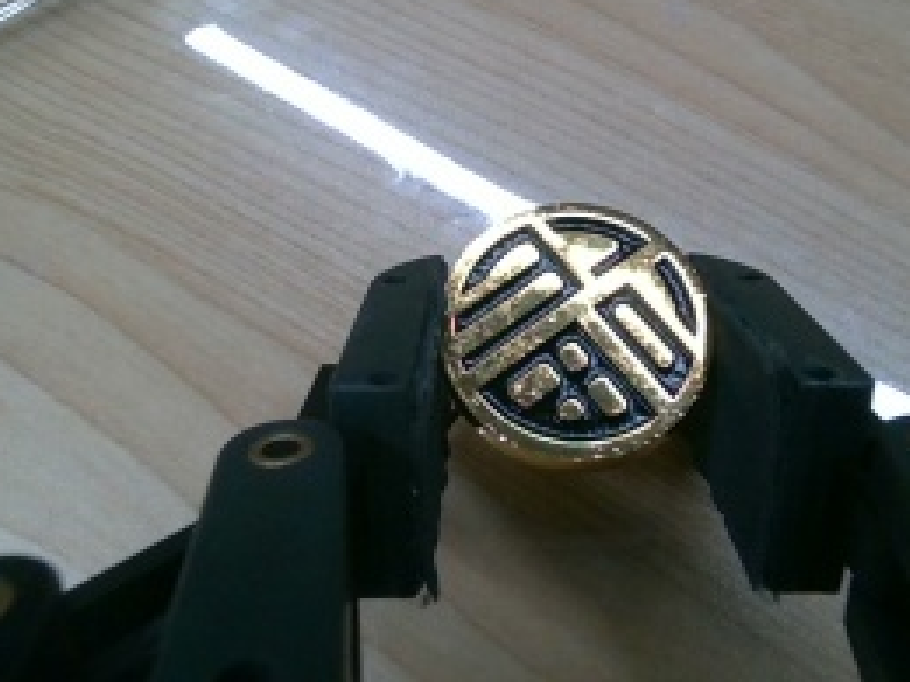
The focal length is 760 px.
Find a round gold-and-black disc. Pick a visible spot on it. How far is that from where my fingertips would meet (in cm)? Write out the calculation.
Where the fingertips would meet: at (559, 306), depth ≈ 11.2 cm
Round gold-and-black disc: at (575, 334), depth ≈ 8.2 cm
Ahead = object depth - fingertip depth = 8.2 - 11.2 = -3.0 cm
Right of the fingertips ≈ -0.1 cm
Down from the fingertips ≈ 0.1 cm
Straight-line distance = sqrt(ahead^2 + right^2 + down^2) = sqrt((-3.0)^2 + (-0.1)^2 + 0.1^2) = 3.0 cm
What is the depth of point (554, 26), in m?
0.148
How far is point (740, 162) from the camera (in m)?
0.134
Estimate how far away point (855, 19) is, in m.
0.146
